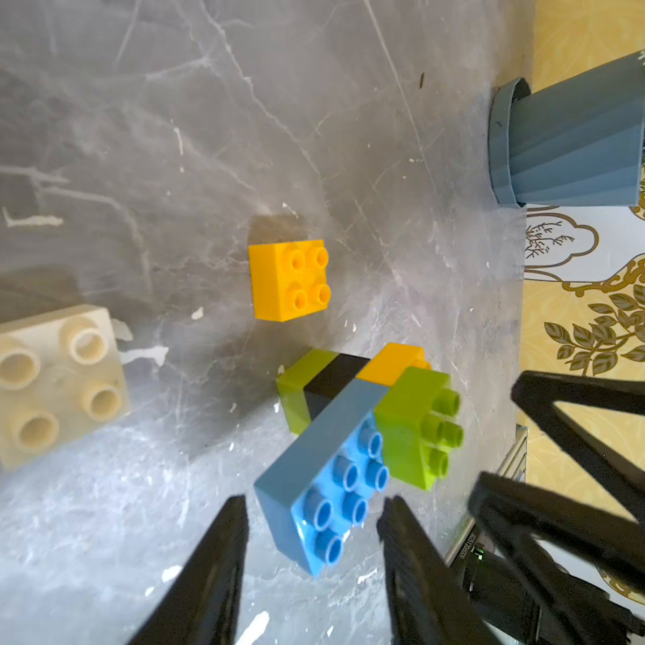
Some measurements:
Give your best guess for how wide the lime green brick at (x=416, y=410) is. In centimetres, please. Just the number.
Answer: 3.0
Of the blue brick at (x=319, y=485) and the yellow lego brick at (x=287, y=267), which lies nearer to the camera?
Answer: blue brick
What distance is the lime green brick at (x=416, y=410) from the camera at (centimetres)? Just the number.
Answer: 13.5
